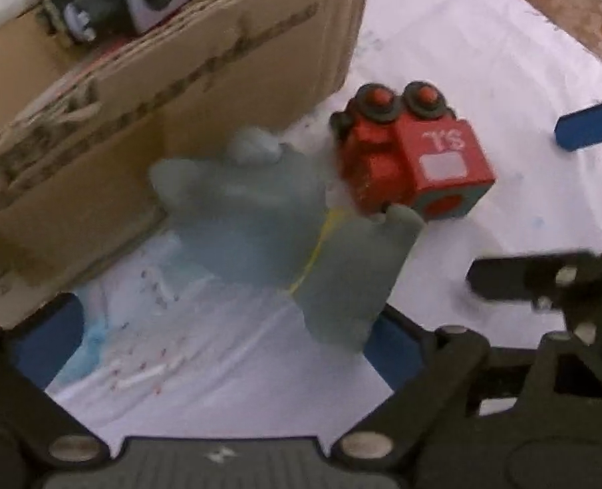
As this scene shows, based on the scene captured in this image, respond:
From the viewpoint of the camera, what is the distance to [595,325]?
111mm

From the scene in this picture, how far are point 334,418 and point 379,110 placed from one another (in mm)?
107

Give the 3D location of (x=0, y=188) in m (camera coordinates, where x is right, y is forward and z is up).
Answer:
(-0.065, 0.093, 0.011)

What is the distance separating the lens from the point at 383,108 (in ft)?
0.576

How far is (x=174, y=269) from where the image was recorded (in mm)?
163

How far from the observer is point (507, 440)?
0.065 meters

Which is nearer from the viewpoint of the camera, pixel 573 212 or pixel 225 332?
pixel 225 332

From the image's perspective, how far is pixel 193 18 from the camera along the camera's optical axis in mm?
106

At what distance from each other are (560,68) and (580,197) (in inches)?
3.90

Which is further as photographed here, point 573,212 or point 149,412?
point 573,212

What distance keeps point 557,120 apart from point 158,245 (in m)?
0.212

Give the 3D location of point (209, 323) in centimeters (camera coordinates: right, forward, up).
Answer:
(-2.9, 15.7, -2.6)

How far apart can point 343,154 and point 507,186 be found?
0.080 meters

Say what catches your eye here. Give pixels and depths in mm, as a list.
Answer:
- grey rubber animal toy [280,217]: 131 mm
- red toy train [415,156]: 169 mm
- cardboard box [159,109]: 119 mm

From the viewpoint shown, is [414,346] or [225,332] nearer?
[414,346]

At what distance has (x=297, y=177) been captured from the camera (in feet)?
0.438

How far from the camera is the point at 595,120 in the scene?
0.669 ft

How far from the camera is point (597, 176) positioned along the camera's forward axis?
222 millimetres
